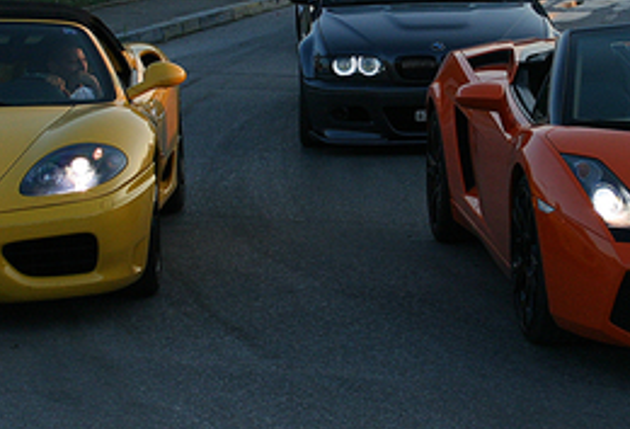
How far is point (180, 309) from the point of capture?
6469 millimetres

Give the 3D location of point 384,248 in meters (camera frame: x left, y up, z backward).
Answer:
(-0.33, -0.16, -7.59)

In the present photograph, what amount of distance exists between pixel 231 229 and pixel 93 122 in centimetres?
166

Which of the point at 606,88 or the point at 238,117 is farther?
the point at 238,117

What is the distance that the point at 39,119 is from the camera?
657cm

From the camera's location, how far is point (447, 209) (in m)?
7.55

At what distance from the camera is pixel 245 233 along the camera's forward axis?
7.94 metres

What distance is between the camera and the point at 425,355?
568 centimetres

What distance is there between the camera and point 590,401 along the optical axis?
507 cm

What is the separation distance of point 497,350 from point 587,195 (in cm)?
75

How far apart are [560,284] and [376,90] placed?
16.3ft

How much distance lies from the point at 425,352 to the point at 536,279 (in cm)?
49

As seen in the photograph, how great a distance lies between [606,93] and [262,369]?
170cm

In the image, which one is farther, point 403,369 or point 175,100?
point 175,100

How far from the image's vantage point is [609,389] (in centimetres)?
520

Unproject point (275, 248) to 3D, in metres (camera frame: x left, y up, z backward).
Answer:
(0.19, -0.16, -7.59)

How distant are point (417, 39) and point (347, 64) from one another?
1.61 ft

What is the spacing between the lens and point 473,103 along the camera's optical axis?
6443 mm

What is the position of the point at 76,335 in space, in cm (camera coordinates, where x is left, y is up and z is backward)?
(91, -46, -607)

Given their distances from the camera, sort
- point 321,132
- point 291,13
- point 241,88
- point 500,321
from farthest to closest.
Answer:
point 291,13
point 241,88
point 321,132
point 500,321

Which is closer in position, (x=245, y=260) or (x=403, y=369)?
(x=403, y=369)

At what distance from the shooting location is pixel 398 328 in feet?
19.9

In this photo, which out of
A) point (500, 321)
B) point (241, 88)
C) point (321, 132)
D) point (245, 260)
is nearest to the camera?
point (500, 321)
